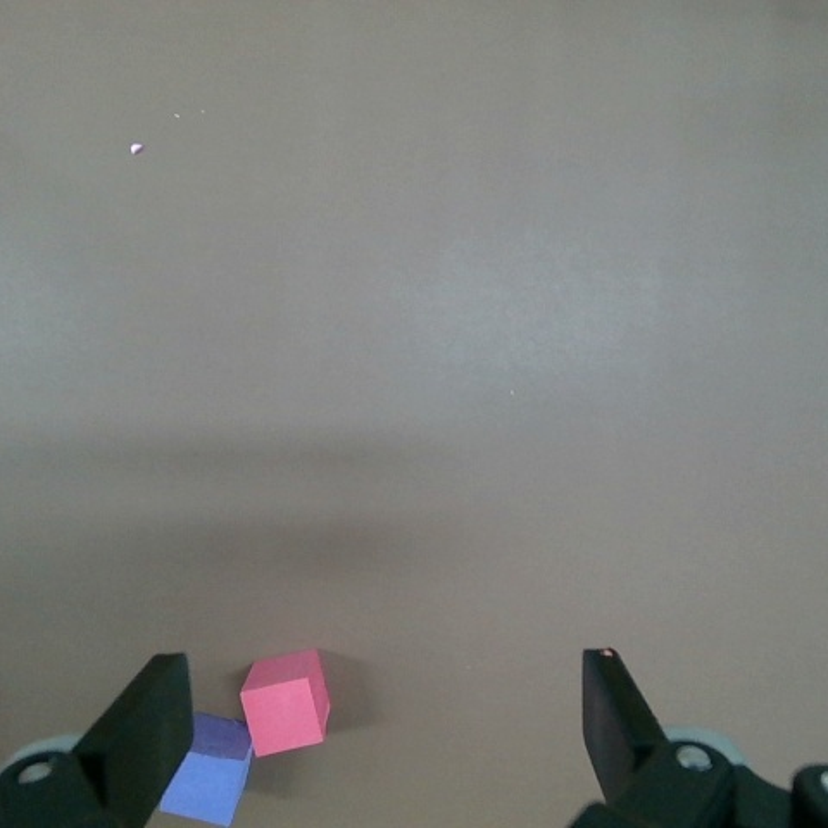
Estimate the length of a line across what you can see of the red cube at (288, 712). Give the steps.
Physical size ≈ 7.8 cm
Endpoints: (276, 658), (297, 747)
Size in the image = √((297 - 276)² + (747 - 658)²) = 91 px
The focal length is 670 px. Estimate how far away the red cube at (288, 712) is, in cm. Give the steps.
Depth = focal length · physical size / size in the image = 670 · 7.8 / 91 = 57.4 cm
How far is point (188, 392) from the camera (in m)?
0.60
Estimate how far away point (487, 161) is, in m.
0.58
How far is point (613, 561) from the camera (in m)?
0.61
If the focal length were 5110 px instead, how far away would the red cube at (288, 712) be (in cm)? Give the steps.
Depth = focal length · physical size / size in the image = 5110 · 7.8 / 91 = 438.0 cm
